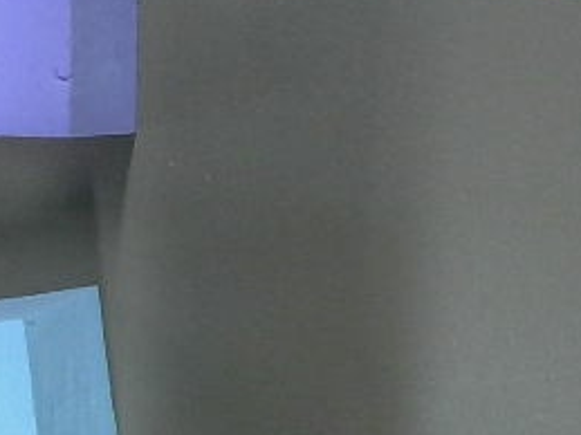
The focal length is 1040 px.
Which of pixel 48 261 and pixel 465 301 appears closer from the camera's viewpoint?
pixel 465 301

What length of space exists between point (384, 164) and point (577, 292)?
78mm

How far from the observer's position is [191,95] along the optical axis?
1.192ft

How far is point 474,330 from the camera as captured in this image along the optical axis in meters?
0.354

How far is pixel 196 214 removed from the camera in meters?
0.367

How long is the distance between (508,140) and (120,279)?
0.143 metres

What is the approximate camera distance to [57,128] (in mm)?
310

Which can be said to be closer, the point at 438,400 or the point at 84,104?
the point at 84,104

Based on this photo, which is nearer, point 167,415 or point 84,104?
point 84,104

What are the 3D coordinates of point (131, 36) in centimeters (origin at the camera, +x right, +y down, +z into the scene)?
(-5.5, -6.2, 35.9)

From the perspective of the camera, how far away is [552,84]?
341 millimetres

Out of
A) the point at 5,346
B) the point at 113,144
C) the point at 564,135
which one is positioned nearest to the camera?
the point at 5,346

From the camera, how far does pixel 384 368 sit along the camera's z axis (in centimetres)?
36.1

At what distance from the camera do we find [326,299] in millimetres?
362

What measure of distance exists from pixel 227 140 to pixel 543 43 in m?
0.113

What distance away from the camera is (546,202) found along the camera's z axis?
0.346 meters

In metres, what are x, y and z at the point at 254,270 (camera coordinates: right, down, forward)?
(-0.012, 0.018, 0.365)

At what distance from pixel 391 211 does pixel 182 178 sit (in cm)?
7.4

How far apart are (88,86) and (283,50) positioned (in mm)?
70

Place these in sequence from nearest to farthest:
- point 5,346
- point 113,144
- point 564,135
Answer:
point 5,346
point 564,135
point 113,144

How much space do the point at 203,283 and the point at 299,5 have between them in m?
0.102

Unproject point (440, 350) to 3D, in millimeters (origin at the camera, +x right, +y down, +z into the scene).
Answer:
(51, 45, 357)

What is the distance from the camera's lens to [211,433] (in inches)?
14.72
